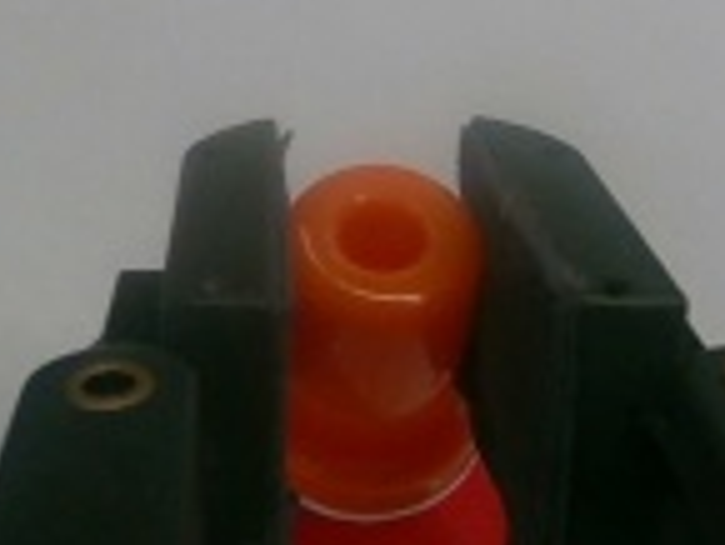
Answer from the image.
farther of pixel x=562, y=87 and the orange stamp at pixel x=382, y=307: pixel x=562, y=87
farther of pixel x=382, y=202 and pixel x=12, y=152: pixel x=12, y=152
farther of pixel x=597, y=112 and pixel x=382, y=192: pixel x=597, y=112
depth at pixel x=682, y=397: 6.8 cm
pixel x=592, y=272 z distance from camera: 7.2 cm
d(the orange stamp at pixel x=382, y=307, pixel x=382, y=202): 0.8 cm
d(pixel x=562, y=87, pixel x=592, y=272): 14.0 cm
